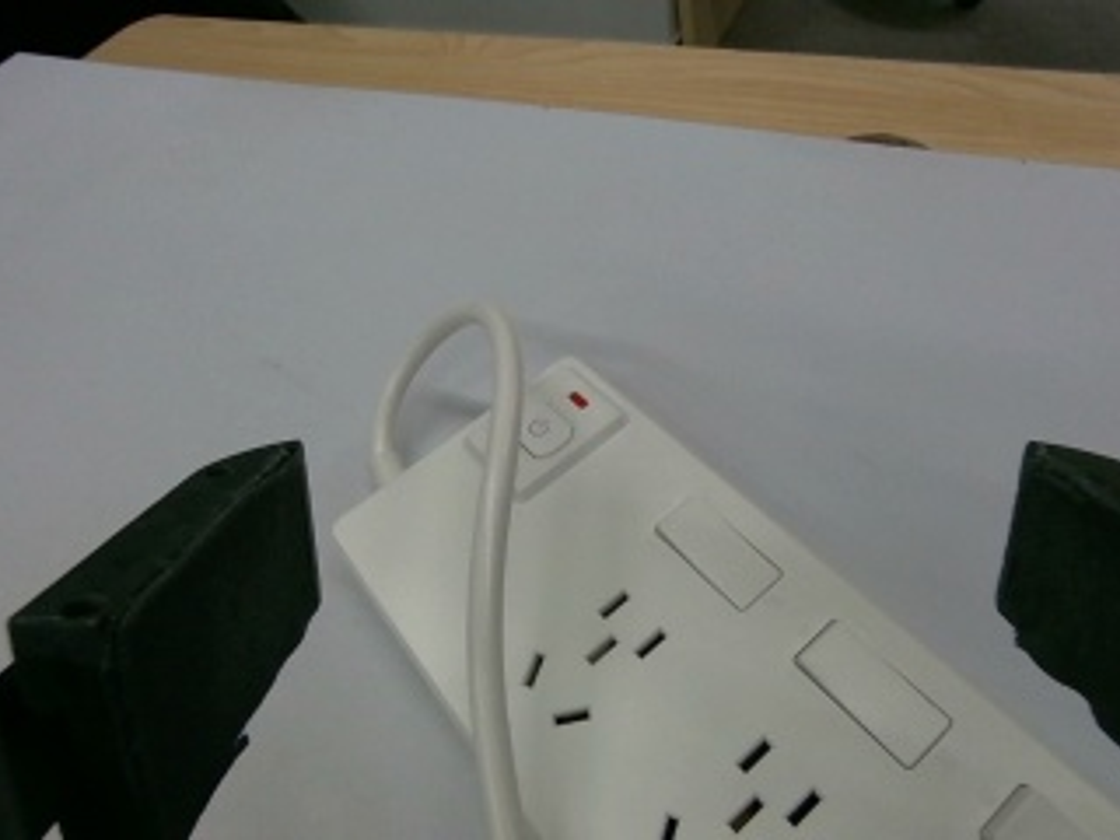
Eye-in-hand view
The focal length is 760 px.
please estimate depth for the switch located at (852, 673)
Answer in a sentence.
From the viewpoint of this photo, the switch located at (852, 673) is 16 centimeters away.
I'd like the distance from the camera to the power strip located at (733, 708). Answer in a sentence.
The power strip located at (733, 708) is at a depth of 16 centimeters.
